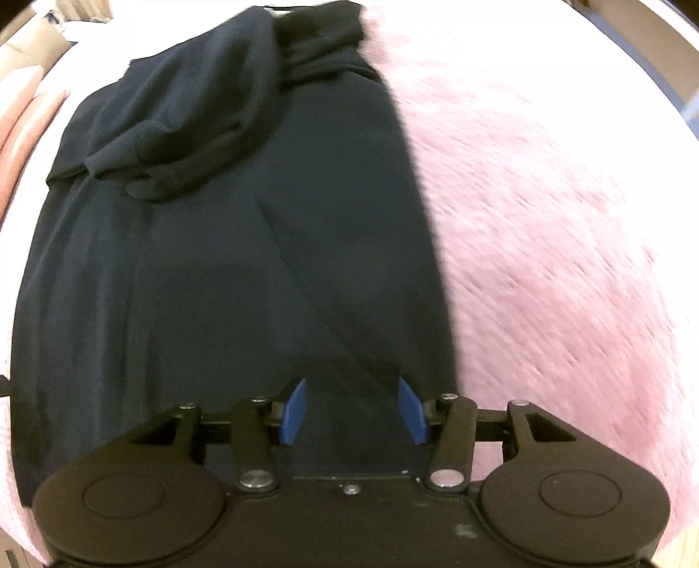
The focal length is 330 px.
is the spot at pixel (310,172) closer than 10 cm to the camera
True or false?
false

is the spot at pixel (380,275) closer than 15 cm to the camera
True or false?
false

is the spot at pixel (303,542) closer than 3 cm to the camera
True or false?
false

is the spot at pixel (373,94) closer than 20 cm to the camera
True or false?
false

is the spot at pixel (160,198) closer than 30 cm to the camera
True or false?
true

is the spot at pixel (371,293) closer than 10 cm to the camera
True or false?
false

